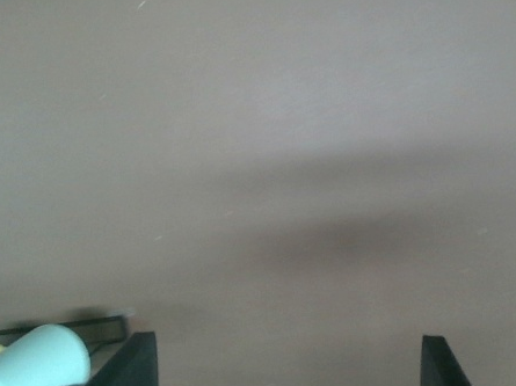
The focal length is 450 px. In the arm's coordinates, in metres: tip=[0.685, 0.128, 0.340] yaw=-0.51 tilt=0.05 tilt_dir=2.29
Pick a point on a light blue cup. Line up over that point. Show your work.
Light blue cup: at (48, 359)
Going straight down, the gripper lands at: (325, 204)
Gap right in the picture ≈ -0.254 m
Gap up in the picture ≈ -0.127 m
Picture right, in the arm's axes = (cos(yaw), sin(yaw)) = (cos(-0.51), sin(-0.51)) = (0.873, -0.488)
Picture up, in the arm's axes = (-sin(yaw), cos(yaw)) = (0.488, 0.873)
Move = gap right × picture right + gap up × picture up = -0.254 × (0.873, -0.488) + (-0.127) × (0.488, 0.873) = (-0.284, 0.013) m
Target = tip + move = (0.685, 0.128) + (-0.284, 0.013) = (0.401, 0.141) m
Distance to move = √((-0.284)² + 0.013²) = 0.284 m
Lined up to begin with (within 0.02 m)? 0.284 ≥ 0.02, so no
